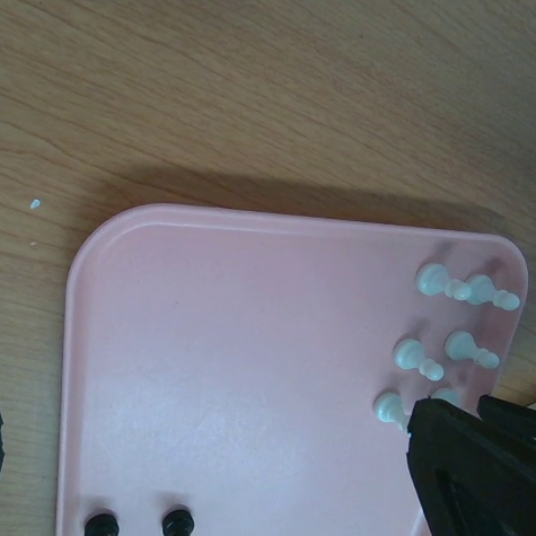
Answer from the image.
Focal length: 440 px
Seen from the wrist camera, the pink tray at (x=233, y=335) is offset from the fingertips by 1.2 centimetres right.
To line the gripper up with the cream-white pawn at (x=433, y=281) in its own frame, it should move 10.8 centimetres right and 2.2 centimetres down.
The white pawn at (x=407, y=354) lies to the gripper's right.
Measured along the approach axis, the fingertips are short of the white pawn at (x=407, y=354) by 10.8 centimetres.
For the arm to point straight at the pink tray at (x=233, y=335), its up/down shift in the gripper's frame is 3.8 centimetres down.
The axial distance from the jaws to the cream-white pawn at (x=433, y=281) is 11.4 centimetres.
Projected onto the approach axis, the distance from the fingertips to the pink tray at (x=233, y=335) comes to 9.2 centimetres.
